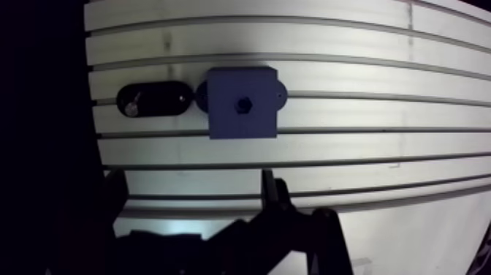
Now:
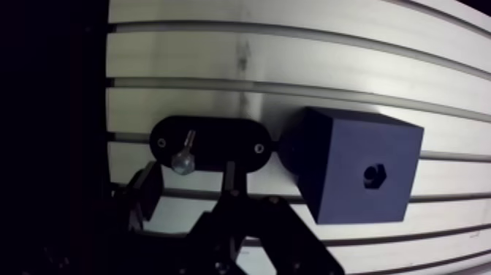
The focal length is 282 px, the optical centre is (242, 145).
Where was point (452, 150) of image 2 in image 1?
[346, 90]
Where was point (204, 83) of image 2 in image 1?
[147, 61]
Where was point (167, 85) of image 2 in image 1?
[125, 65]
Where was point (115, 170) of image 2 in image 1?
[98, 124]
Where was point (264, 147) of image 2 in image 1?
[184, 97]
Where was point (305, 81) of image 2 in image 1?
[209, 51]
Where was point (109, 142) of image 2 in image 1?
[93, 107]
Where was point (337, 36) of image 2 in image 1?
[231, 17]
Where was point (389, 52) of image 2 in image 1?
[274, 21]
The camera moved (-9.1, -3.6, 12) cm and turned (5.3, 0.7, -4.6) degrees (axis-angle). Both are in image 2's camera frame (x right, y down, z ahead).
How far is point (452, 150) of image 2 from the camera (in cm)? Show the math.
In image 1: (346, 90)
Lens distortion: too large to triangulate
Estimated depth ≈ 24.6 cm
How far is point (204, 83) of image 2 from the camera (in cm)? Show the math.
In image 1: (147, 61)
Lens distortion: too large to triangulate
Estimated depth ≈ 23.5 cm
